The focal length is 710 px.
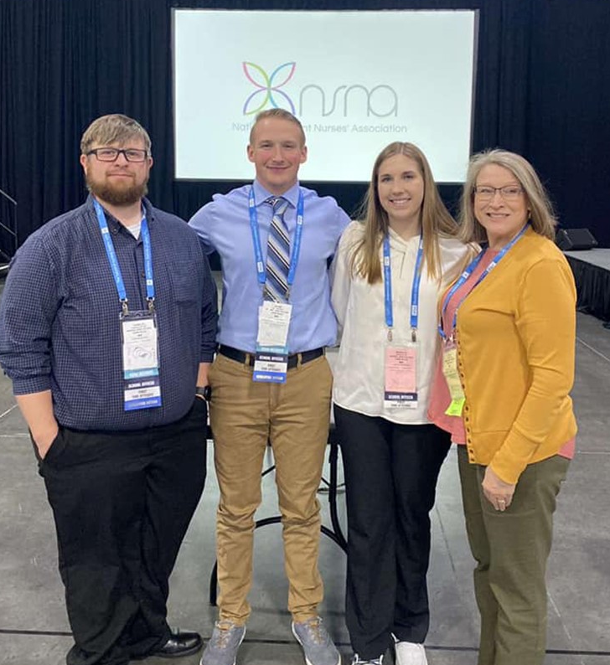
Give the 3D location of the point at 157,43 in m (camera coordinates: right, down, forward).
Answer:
(-2.00, -3.90, 9.58)

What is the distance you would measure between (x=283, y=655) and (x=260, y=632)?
5.2 inches

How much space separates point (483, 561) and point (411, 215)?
823 millimetres

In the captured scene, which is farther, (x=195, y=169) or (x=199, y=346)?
(x=195, y=169)

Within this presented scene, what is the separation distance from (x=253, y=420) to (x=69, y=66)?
9454 millimetres

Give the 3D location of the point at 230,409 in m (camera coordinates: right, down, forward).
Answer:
(-0.19, 0.20, 1.85)

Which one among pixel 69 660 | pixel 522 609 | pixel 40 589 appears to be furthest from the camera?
pixel 40 589

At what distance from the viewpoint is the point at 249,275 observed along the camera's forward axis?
179cm

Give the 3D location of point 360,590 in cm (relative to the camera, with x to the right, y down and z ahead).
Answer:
(14, 64, 180)

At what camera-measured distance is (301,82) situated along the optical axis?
850 centimetres

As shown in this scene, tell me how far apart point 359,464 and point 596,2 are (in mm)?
9839

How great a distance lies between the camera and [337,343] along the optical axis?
208cm

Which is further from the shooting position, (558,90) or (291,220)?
(558,90)

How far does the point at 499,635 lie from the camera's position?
1.55 metres

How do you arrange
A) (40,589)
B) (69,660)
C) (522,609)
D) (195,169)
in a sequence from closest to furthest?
(522,609) < (69,660) < (40,589) < (195,169)

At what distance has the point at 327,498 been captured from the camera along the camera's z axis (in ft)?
10.1

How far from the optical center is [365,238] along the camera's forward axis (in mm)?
1747

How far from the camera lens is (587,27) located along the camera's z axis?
956 cm

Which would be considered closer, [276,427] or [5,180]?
[276,427]

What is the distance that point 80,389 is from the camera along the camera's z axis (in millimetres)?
1612

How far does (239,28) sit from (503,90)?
142 inches

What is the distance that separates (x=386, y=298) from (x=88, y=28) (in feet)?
31.2

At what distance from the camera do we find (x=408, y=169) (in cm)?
167
